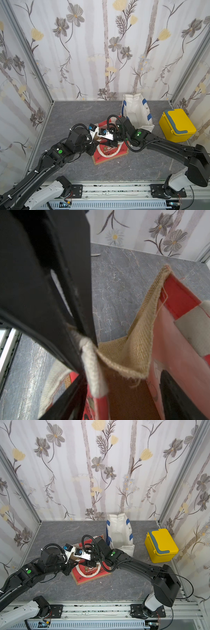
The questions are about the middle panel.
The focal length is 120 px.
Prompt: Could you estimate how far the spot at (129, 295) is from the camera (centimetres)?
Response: 38.8 cm

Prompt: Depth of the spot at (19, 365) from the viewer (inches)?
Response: 10.9 in

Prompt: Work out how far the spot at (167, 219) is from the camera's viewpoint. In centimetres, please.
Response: 44.1 cm

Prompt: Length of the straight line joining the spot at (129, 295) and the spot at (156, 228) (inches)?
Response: 12.7 in

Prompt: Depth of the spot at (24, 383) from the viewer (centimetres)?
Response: 26.4 cm

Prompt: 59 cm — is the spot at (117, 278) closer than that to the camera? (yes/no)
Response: yes

